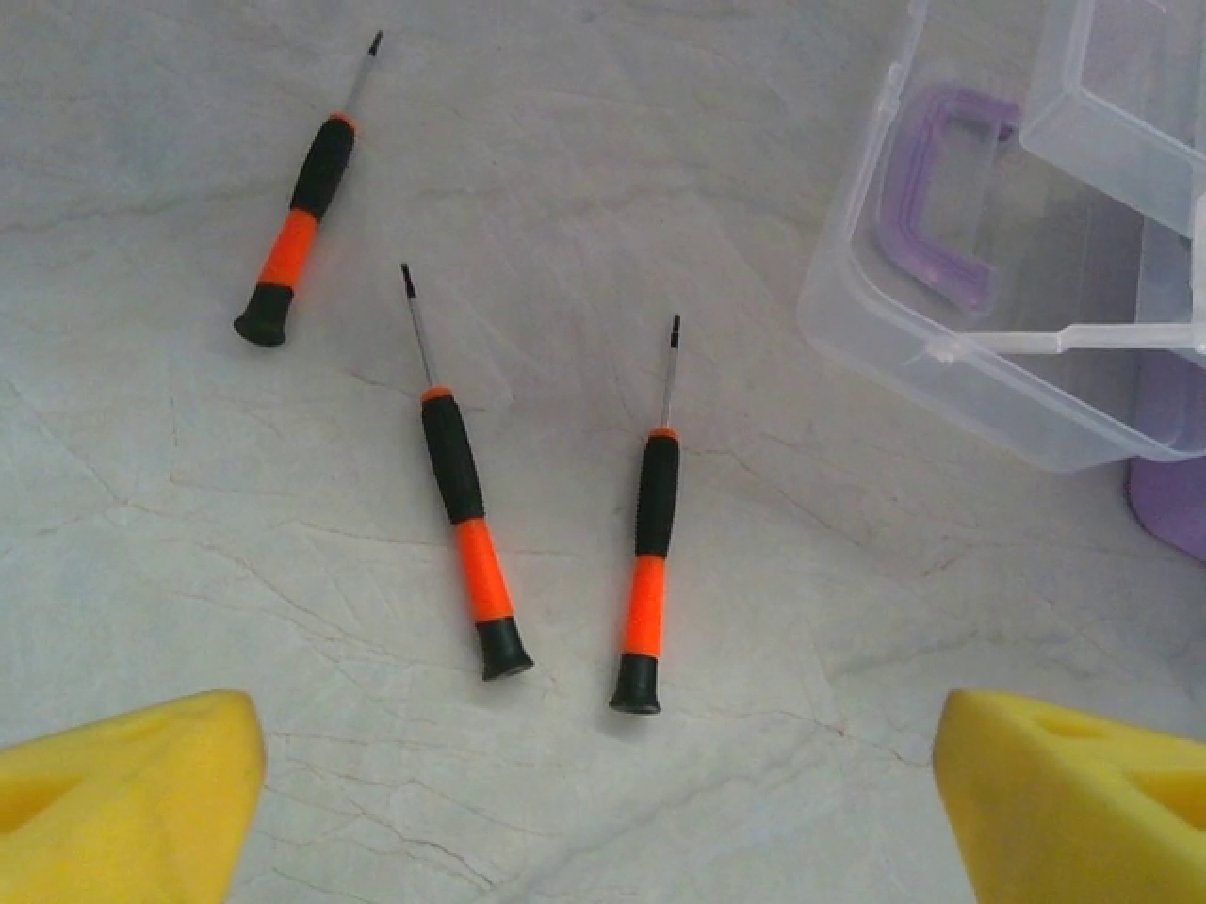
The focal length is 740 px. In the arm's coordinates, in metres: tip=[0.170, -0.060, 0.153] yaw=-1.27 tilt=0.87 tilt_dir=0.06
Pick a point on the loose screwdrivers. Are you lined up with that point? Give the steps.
Loose screwdrivers: at (462, 509)
Spot straight below the gripper: (466, 744)
Error right in the image ≈ -0.007 m
Error up in the image ≈ 0.069 m
Image right, in the arm's axes = (cos(yaw), sin(yaw)) = (cos(-1.27), sin(-1.27)) = (0.296, -0.955)
Image up, in the arm's axes = (-sin(yaw), cos(yaw)) = (0.955, 0.296)
Move = error right × image right + error up × image up = -0.007 × (0.296, -0.955) + 0.069 × (0.955, 0.296) = (0.064, 0.027) m
New position = tip + move = (0.170, -0.060) + (0.064, 0.027) = (0.234, -0.033) m
Distance to move = √(0.064² + 0.027²) = 0.069 m
Lined up (within 0.02 m)? 0.069 ≥ 0.02, so no
